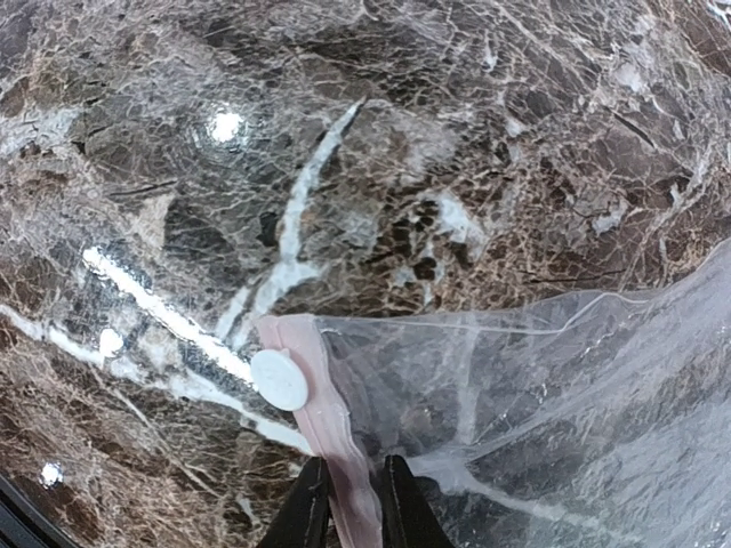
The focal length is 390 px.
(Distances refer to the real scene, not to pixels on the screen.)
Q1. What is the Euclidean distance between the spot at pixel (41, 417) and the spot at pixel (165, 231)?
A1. 8.1 cm

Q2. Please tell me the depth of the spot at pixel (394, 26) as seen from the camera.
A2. 9.3 cm

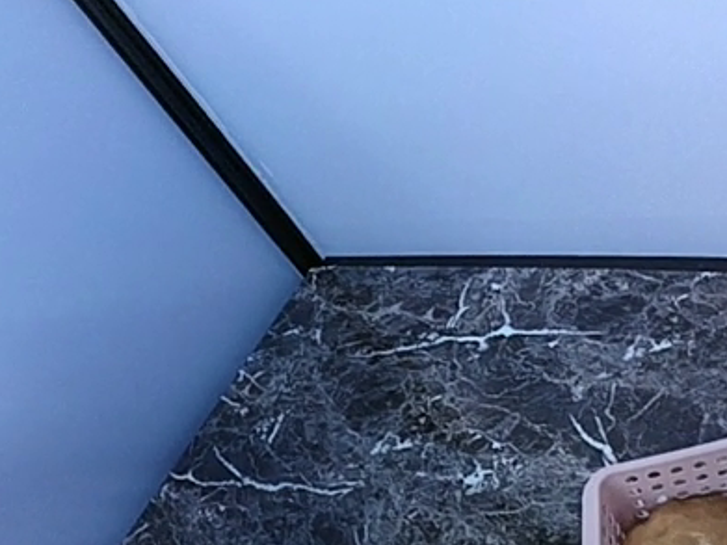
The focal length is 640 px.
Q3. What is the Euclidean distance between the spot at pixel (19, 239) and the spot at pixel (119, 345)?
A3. 18.1 cm

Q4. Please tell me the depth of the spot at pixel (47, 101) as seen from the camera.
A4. 68.4 cm

